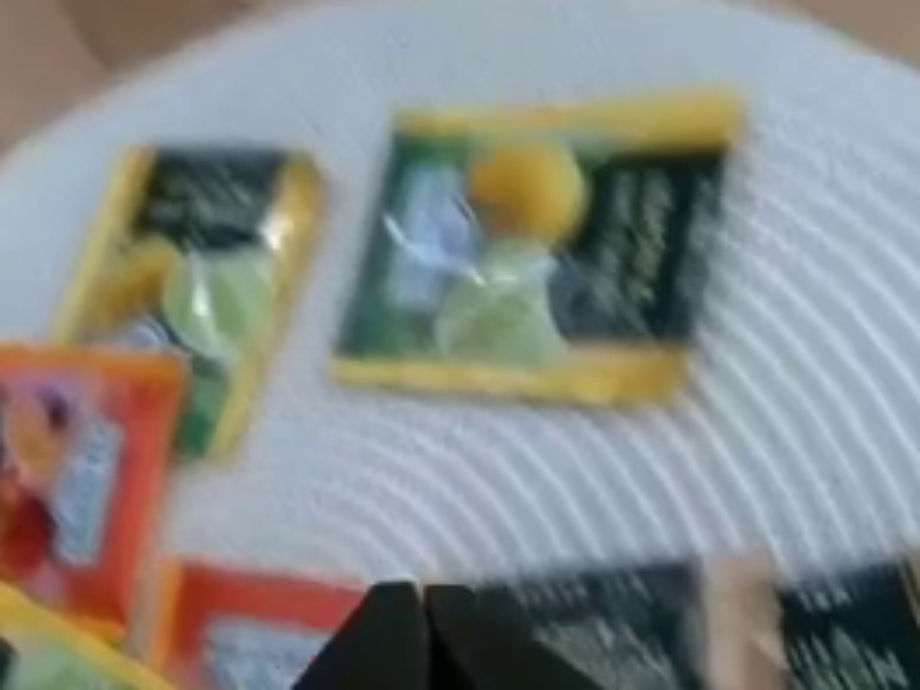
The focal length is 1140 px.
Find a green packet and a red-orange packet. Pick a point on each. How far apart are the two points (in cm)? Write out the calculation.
Green packet: pixel (204, 236), depth ≈ 27.5 cm
Red-orange packet: pixel (33, 513), depth ≈ 26.6 cm
Offset across the image ≈ 7.7 cm
Depth offset = 27.5 − 26.6 = 0.9 cm
Straight-line distance = √(offset across the image² + depth offset²) = √(7.7² + 0.9²) = 7.8 cm
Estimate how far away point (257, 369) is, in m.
0.253
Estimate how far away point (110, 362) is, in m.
0.272
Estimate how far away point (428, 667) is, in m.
0.085
